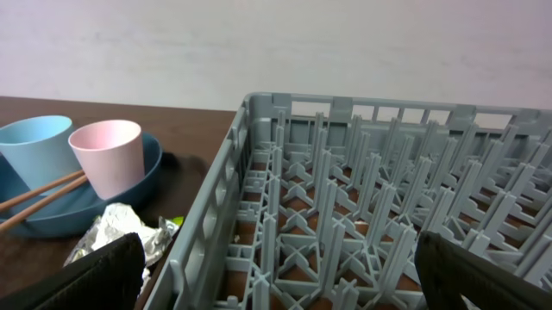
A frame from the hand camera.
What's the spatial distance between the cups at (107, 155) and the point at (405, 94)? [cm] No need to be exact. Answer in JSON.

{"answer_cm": 52}

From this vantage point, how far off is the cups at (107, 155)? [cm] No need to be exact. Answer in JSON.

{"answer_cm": 30}

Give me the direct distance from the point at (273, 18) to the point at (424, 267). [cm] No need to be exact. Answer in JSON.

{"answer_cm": 51}

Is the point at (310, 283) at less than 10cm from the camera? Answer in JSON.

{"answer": false}

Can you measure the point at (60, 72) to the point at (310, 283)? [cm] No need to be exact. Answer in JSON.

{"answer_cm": 67}

